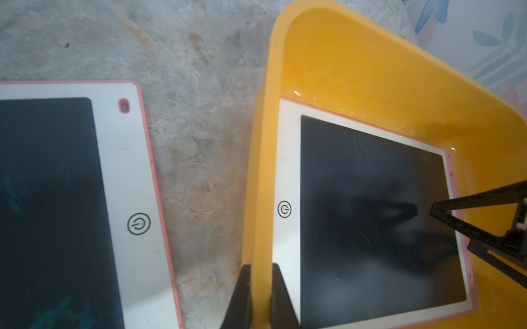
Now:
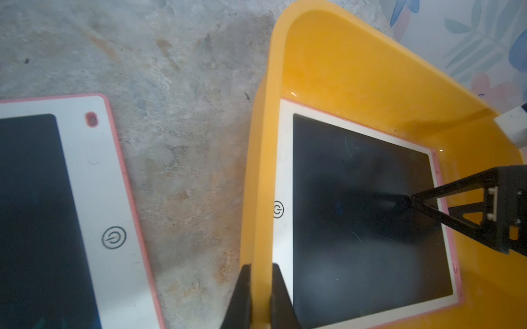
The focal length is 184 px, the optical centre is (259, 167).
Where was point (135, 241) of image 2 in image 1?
[158, 229]
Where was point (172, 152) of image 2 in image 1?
[197, 144]
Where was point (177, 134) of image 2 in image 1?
[203, 127]
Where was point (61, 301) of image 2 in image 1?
[86, 281]
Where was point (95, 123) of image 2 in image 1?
[127, 110]
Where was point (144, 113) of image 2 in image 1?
[173, 103]
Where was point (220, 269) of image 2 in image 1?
[237, 265]
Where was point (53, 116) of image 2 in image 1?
[89, 100]
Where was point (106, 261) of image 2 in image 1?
[130, 247]
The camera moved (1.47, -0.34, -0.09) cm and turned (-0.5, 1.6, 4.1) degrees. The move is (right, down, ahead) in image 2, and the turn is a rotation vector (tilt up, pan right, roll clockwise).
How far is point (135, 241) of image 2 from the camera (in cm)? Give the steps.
Match in image 1: (158, 229)
Lens distortion: small
Without the rotation = (158, 229) rotated by (0.5, -1.6, -4.1) degrees = (156, 235)
Shift in x = 156 - 135 = 21 px
Pixels from centre = 156 - 259 = -103 px
Depth = (focal length * move right - pixels from centre * move ahead) / shift = (184 * 1.47 - (-103) * (-0.09)) / 21 = (270.48 - 9.27) / 21 = 261.21 / 21 = 12.4 cm
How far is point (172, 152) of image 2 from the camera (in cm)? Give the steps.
Match in image 1: (197, 144)
Lens distortion: small
Without the rotation = (197, 144) rotated by (0.5, -1.6, -4.1) degrees = (190, 147)
Shift in x = 190 - 172 = 18 px
Pixels from centre = 190 - 259 = -69 px
Depth = (focal length * move right - pixels from centre * move ahead) / shift = (184 * 1.47 - (-69) * (-0.09)) / 18 = (270.48 - 6.21) / 18 = 264.27 / 18 = 14.7 cm
